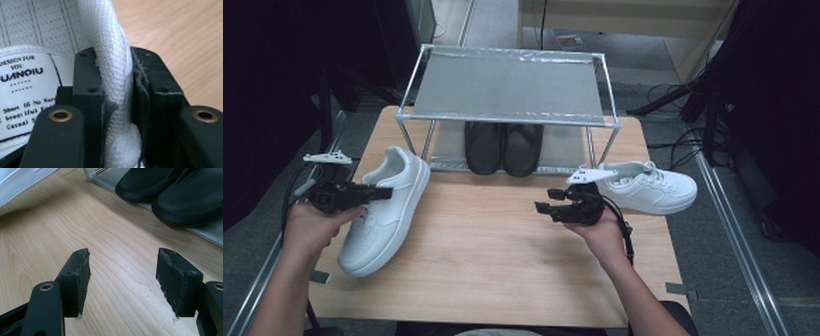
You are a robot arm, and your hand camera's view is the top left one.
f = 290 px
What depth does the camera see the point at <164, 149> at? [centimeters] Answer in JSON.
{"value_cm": 8.5}
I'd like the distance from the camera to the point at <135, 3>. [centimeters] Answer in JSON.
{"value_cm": 30.8}
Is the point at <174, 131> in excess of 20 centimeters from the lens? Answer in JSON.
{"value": false}
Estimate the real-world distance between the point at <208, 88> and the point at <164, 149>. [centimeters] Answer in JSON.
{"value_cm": 23.3}
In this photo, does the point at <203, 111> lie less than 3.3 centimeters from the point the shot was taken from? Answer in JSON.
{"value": false}
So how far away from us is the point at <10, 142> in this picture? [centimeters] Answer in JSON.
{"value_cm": 10.5}
